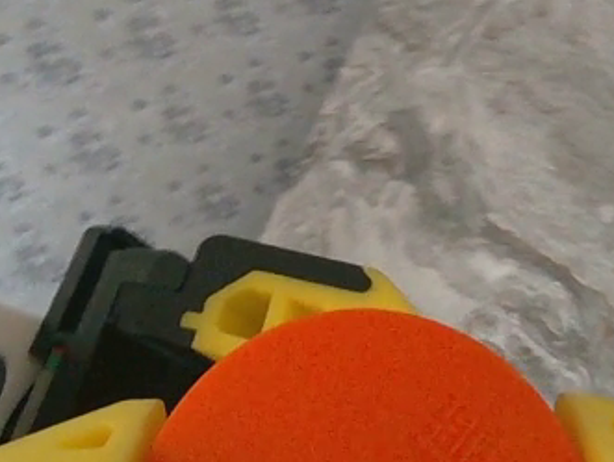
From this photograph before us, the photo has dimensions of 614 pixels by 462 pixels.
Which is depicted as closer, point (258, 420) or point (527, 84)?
point (258, 420)

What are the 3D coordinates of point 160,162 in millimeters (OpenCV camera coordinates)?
(-140, -67, 704)

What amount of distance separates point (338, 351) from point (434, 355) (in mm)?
10

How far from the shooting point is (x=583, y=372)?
35.3 centimetres

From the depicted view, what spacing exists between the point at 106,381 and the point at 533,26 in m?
0.386

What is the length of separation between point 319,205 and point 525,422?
0.552 meters

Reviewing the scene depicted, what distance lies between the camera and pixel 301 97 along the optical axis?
740 mm

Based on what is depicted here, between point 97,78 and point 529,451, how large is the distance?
0.642 metres

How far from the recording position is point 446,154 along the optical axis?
50.2cm

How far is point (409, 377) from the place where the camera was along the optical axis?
0.256ft

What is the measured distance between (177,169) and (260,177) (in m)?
0.087

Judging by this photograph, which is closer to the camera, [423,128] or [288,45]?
[423,128]

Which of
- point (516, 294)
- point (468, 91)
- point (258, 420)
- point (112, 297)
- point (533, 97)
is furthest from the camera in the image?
point (468, 91)

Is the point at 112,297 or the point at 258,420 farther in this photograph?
the point at 112,297

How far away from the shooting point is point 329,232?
0.597m

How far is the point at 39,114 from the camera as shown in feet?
2.127

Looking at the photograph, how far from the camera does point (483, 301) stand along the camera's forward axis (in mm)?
425

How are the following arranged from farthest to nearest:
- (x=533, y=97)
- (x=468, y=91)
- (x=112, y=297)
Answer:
(x=468, y=91) > (x=533, y=97) > (x=112, y=297)

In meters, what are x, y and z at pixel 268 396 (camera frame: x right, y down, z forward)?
(-0.004, 0.017, 0.078)

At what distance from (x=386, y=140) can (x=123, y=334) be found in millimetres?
412

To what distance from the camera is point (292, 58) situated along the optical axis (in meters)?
0.724

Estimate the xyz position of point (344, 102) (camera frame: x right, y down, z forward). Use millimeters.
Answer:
(34, -117, 653)

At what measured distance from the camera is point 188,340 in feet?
0.576
